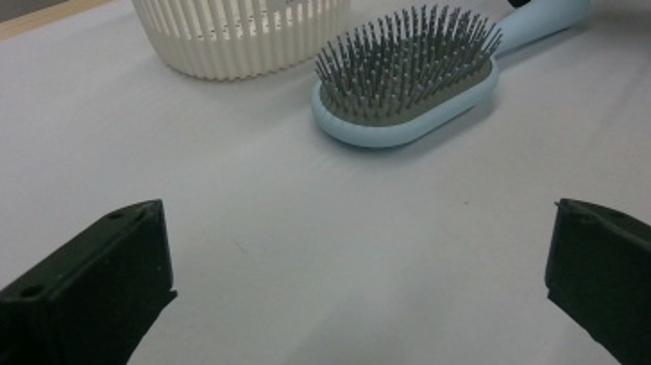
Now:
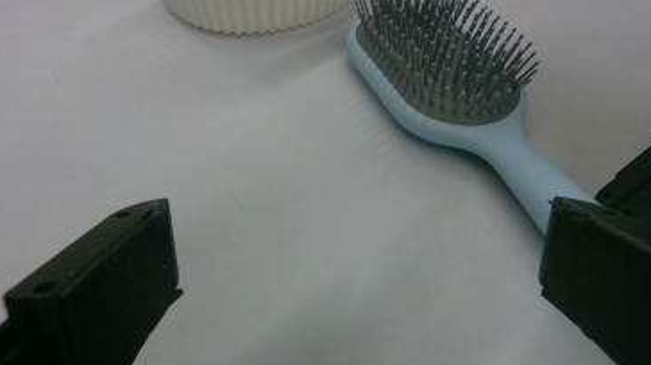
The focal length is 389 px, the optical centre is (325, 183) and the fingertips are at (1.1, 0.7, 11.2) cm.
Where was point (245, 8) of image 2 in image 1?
[237, 54]
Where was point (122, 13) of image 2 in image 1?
[121, 70]
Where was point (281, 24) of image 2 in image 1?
[273, 65]
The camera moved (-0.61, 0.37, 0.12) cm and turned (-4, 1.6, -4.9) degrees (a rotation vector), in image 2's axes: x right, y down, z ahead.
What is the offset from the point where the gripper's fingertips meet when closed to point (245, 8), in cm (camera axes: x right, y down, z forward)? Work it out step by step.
Match in image 1: (237, 54)
Lens distortion: small
Corrected for the turn = (237, 54) rotated by (4, -1.6, 4.9) degrees = (236, 14)
Parallax in x = 236 - 245 = -9 px, too small to triangulate
Depth ≈ 23.0 cm
Right of the camera ≈ -4.7 cm
Down from the camera ≈ -10.5 cm
Offset = (right, down, depth) - fingertips = (-4.7, -10.5, 23.0) - (1.1, 0.7, 11.2) = (-5.8, -11.2, 11.8) cm
Between the fingers? no
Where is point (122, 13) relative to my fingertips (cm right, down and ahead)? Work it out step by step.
Match in image 1: (121, 70)
Lens distortion: small
Corrected for the turn = (121, 70) rotated by (4, -1.6, 4.9) degrees = (114, 20)
Parallax in x = 114 - 122 = -8 px, too small to triangulate
Depth ≈ 26.2 cm
Right of the camera ≈ -13.8 cm
Down from the camera ≈ -11.6 cm
Offset = (right, down, depth) - fingertips = (-13.8, -11.6, 26.2) - (1.1, 0.7, 11.2) = (-14.9, -12.3, 15.0) cm
Between the fingers? no
